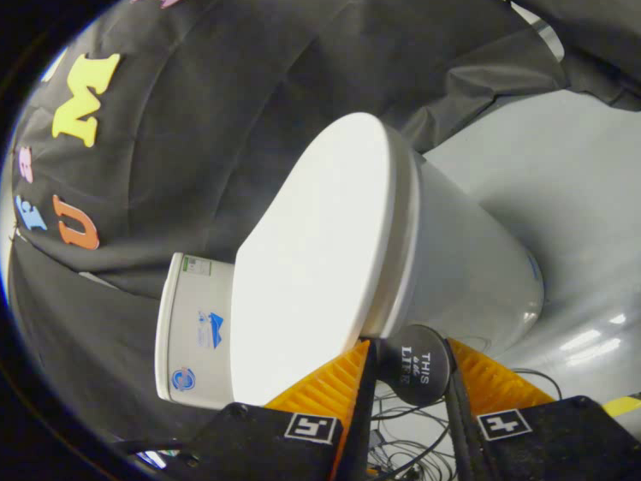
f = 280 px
From where the picture was taken, the black cloth wall at pixel [239, 93] is about 706 millimeters away.
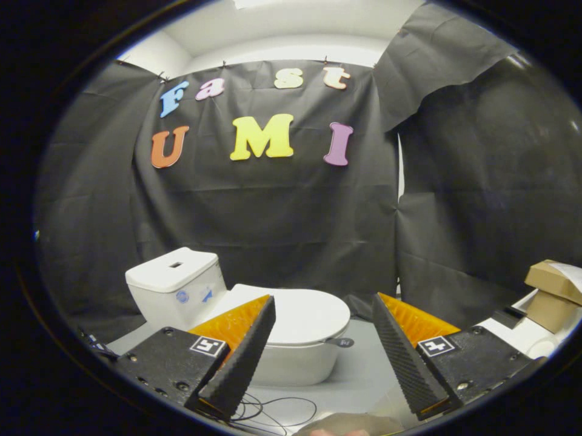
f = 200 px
From where the picture was taken, the white lid at pixel [309, 315] is about 532 millimeters away.
